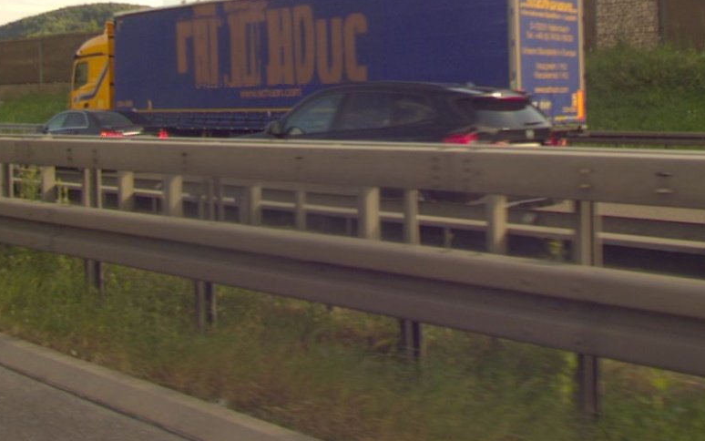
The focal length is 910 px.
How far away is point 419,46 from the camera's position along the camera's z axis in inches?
704

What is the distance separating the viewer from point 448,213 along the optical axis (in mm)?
6030

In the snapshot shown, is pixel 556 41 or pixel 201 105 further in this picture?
pixel 201 105

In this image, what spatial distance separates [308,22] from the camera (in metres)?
20.0

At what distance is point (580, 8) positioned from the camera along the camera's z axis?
15.3 metres

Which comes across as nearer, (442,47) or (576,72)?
(576,72)

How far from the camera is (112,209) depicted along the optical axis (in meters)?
8.56

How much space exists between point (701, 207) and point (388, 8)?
15768mm

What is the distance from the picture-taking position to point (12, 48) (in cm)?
5665

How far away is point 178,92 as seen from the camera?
2365 centimetres

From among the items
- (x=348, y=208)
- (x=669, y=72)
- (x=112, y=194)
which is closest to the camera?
(x=348, y=208)

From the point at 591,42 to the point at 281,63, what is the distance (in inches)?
314

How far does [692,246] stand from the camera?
4593 mm

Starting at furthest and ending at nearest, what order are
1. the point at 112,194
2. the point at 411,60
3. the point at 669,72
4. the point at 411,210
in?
the point at 411,60 > the point at 669,72 > the point at 112,194 > the point at 411,210

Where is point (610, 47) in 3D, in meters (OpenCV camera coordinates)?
(4.46, -2.88, 15.26)

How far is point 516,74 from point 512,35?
0.71 metres

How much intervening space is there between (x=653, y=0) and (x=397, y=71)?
5.19m

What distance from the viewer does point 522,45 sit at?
1621cm

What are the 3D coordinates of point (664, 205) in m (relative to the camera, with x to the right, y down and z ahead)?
(1.16, -0.06, 3.35)

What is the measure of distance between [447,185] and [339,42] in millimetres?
15808

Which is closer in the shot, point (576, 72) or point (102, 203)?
point (102, 203)

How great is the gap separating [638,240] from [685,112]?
7.21ft

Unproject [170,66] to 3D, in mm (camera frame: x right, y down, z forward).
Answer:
(-4766, -3938, 23799)
